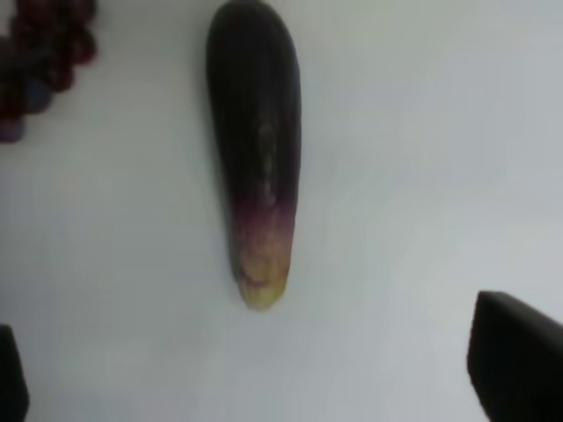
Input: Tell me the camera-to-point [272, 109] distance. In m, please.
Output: 0.242
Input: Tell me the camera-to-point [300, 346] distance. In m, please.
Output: 0.315
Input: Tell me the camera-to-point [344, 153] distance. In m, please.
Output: 0.287
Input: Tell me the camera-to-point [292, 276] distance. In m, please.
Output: 0.305
